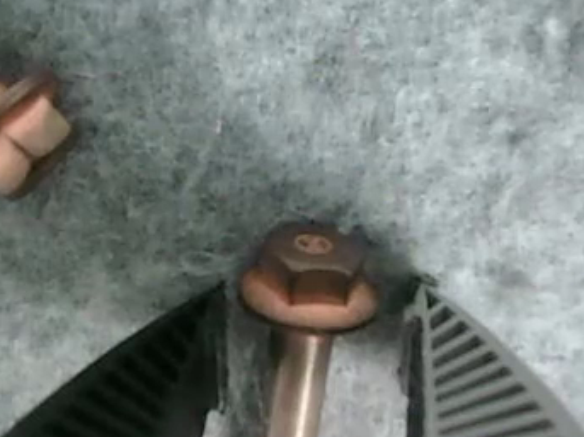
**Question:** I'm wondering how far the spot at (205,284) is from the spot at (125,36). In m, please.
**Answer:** 0.036

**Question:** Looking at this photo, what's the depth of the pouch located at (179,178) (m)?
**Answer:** no pouch in this image

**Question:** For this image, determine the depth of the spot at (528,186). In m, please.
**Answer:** 0.102

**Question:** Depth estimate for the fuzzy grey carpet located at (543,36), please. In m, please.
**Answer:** 0.095

